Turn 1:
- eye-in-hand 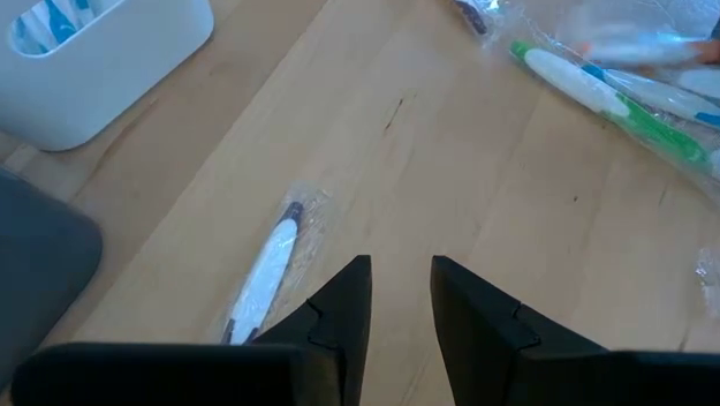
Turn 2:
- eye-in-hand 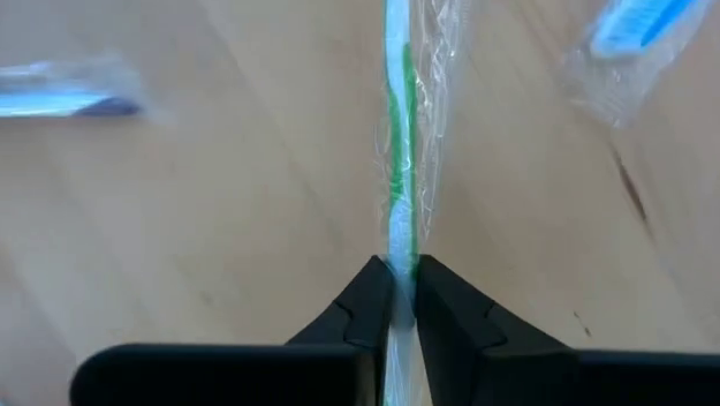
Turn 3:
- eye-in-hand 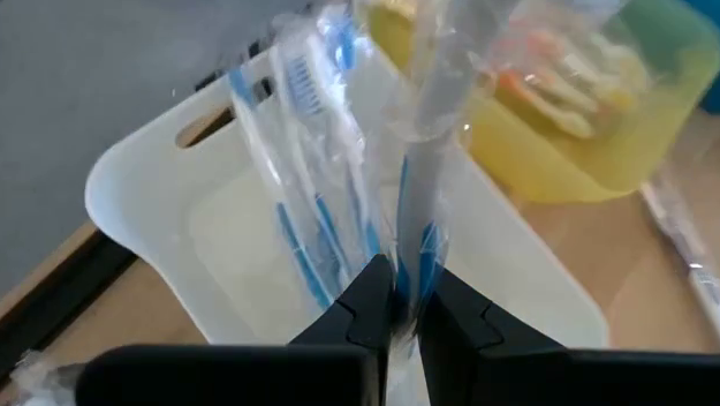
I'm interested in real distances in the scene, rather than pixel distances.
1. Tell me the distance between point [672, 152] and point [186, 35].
34.4cm
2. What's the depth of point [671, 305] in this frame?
23.4cm
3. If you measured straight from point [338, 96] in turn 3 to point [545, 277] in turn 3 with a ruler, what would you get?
12.4cm
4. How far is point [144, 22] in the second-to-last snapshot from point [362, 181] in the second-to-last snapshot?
10.9cm
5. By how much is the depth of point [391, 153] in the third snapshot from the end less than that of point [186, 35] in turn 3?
5.3cm
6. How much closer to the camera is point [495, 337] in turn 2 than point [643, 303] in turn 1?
10.6cm
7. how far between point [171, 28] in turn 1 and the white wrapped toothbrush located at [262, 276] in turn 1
13.8cm
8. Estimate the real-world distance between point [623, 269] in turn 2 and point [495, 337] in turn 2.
9.9cm
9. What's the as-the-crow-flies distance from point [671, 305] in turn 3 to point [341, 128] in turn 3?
24.1cm
